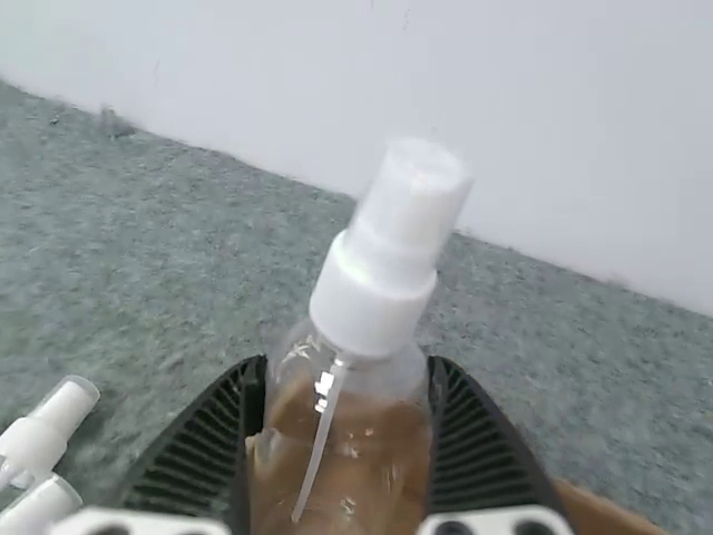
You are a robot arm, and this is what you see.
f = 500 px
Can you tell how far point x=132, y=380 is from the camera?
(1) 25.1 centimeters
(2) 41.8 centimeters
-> (1) 25.1 centimeters
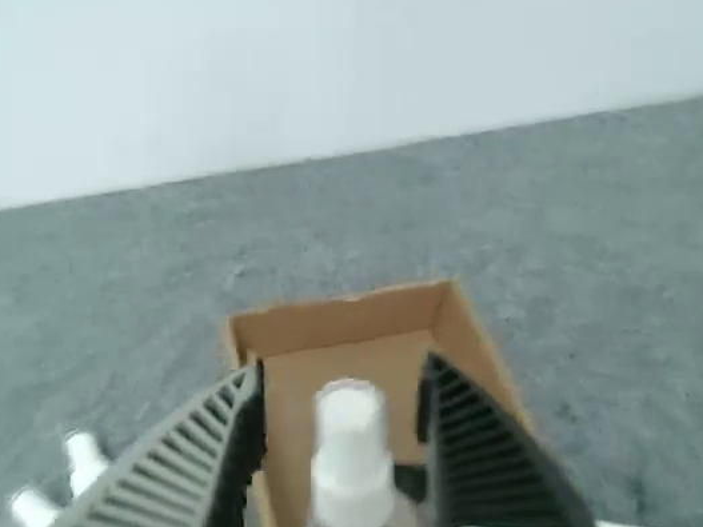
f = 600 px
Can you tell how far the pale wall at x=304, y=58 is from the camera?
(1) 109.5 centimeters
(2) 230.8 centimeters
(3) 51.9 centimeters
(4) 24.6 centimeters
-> (3) 51.9 centimeters
